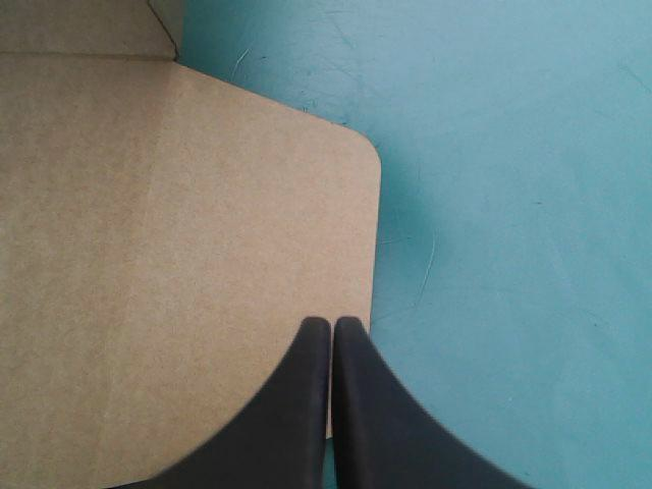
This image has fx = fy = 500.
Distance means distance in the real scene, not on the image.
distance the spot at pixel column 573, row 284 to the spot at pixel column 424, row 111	11.7 centimeters
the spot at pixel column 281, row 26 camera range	30.7 centimeters
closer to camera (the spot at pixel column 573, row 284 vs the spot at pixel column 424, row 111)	the spot at pixel column 573, row 284
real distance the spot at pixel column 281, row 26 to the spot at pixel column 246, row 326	18.7 centimeters
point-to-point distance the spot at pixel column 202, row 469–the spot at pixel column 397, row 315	17.4 centimeters
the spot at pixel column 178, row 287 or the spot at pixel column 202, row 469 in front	the spot at pixel column 202, row 469
